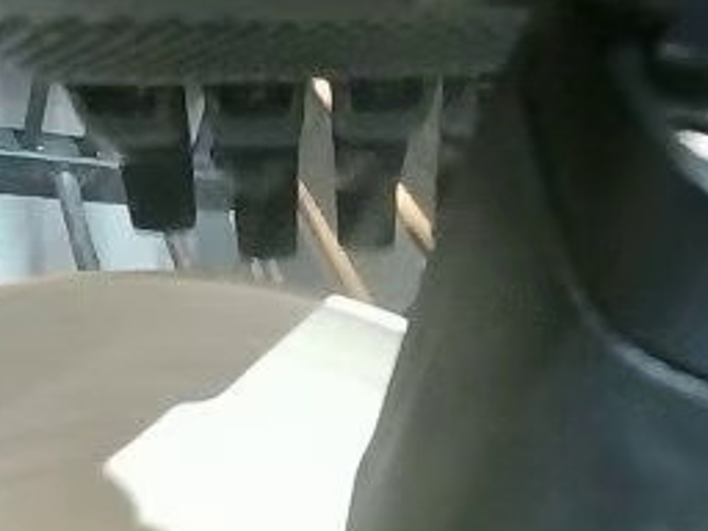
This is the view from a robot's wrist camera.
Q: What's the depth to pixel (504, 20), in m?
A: about 0.073 metres
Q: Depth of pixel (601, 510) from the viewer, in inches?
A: about 2.3 inches
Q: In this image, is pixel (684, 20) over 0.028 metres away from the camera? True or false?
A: true
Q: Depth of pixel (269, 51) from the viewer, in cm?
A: about 7.9 centimetres
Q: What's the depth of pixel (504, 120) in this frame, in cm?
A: about 6.1 centimetres
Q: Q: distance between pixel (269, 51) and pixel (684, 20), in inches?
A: about 1.5 inches
